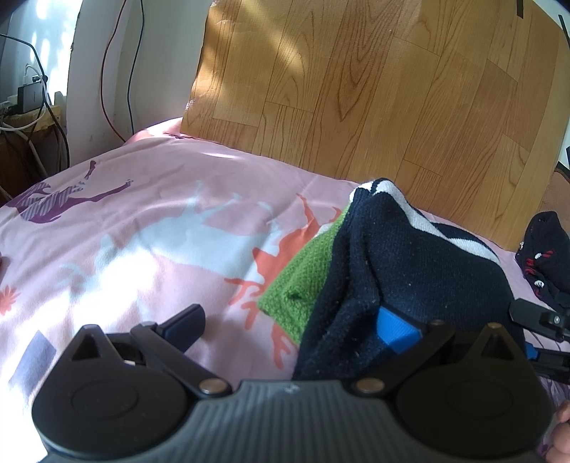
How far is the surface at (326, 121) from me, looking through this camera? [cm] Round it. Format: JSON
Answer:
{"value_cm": 41}
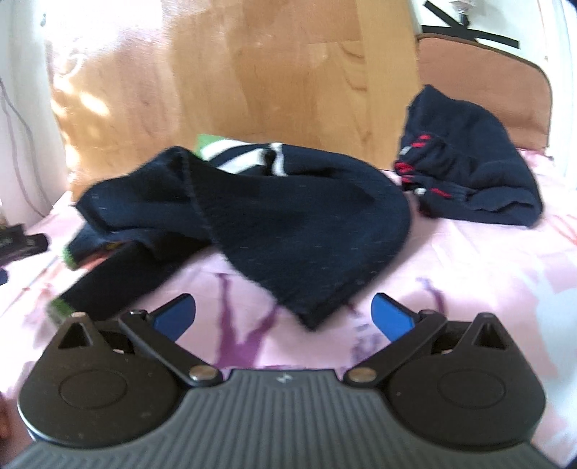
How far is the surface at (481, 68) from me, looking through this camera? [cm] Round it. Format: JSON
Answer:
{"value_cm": 32}
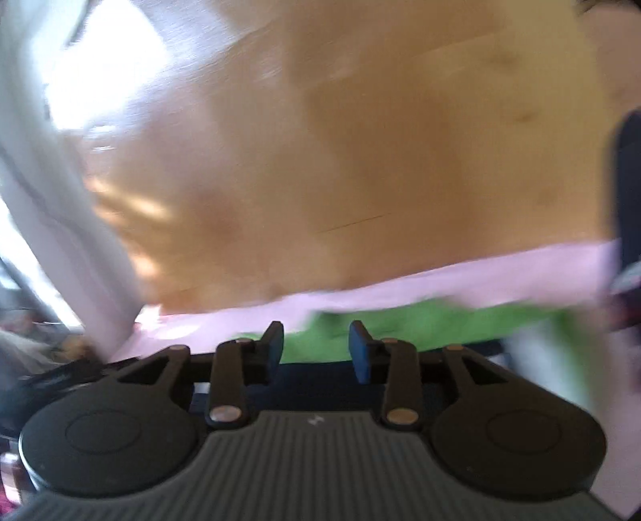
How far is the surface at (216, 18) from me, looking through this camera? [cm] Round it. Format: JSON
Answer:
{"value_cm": 21}
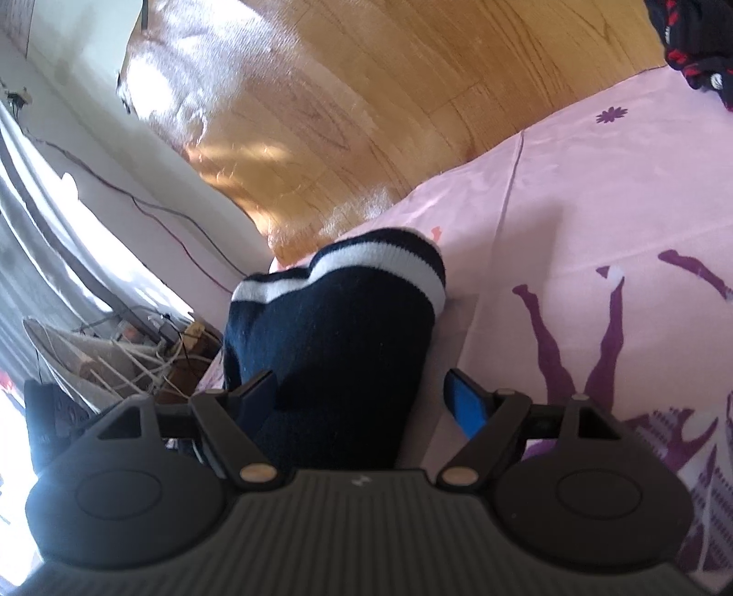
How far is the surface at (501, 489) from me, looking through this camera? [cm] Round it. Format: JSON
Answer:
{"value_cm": 5}
